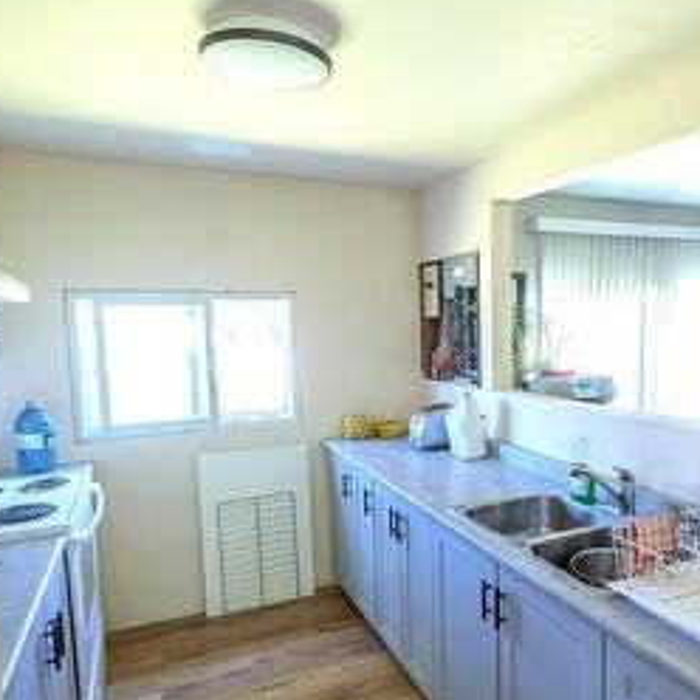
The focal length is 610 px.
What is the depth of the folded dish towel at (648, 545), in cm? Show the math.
Opposite edges: (644, 515), (644, 575)
True size: about 15.4 cm
Apparent size = 575 - 515 = 60 px
Depth = focal length * true size / apparent size = 610 * 15.4 / 60 = 156.6 cm
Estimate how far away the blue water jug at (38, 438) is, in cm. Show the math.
Opposite edges: (30, 401), (39, 474)
True size: about 31.1 cm
Apparent size = sqrt((39 - 30)^2 + (474 - 401)^2) = 74 px
Depth = focal length * true size / apparent size = 610 * 31.1 / 74 = 256.4 cm
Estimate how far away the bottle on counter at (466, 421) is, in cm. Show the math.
Opposite edges: (461, 393), (474, 460)
True size: about 32.4 cm
Apparent size = sqrt((474 - 461)^2 + (460 - 393)^2) = 68 px
Depth = focal length * true size / apparent size = 610 * 32.4 / 68 = 290.6 cm
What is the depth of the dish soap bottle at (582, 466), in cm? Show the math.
Opposite edges: (582, 436), (585, 505)
True size: about 24.6 cm
Apparent size = sqrt((585 - 582)^2 + (505 - 436)^2) = 69 px
Depth = focal length * true size / apparent size = 610 * 24.6 / 69 = 217.5 cm
